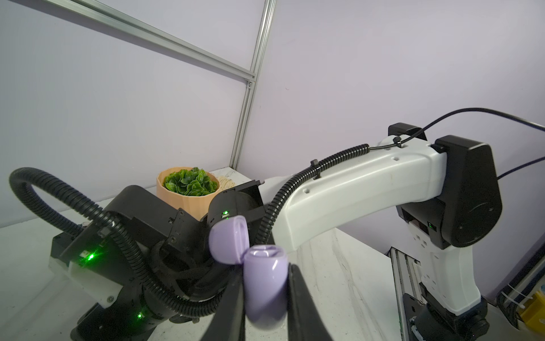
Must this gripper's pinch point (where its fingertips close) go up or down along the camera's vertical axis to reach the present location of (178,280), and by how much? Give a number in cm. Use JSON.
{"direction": "down", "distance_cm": 4.2}

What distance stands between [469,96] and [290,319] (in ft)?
2.482

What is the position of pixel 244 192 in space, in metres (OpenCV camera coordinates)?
(-0.025, 0.025, 0.211)

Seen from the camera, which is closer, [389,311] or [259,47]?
[389,311]

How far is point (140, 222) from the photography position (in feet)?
0.521

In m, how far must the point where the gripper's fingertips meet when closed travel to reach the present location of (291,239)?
0.088

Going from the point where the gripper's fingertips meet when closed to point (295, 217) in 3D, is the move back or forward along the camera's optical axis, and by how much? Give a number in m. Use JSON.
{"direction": "forward", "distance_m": 0.082}

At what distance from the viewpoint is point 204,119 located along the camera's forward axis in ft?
2.293

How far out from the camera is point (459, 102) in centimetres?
54.5

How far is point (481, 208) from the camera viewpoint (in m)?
0.190

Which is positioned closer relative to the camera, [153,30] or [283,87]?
[153,30]

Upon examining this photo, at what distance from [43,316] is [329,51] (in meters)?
0.883

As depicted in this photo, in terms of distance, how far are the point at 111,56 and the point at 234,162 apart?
58.9cm

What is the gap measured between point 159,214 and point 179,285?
6.1 centimetres

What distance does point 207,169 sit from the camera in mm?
818

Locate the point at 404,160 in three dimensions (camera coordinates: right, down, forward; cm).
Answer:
(13.0, -0.6, 18.2)

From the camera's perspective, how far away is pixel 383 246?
70.8 centimetres

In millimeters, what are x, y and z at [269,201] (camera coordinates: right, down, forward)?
(2, 30, 185)

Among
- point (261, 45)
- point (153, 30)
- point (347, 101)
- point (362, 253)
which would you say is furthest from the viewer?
point (261, 45)

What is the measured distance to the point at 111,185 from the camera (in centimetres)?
51.2

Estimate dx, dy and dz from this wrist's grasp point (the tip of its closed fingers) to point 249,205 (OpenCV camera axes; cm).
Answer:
(-1.7, -1.6, 9.7)

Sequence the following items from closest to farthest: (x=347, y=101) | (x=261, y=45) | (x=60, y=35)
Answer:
1. (x=60, y=35)
2. (x=347, y=101)
3. (x=261, y=45)

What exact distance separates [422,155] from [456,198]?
0.052 m

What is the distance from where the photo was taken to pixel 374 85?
0.633 metres

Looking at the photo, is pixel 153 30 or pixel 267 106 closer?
pixel 153 30

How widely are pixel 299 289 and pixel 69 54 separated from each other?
0.534m

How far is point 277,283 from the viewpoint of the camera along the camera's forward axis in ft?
0.263
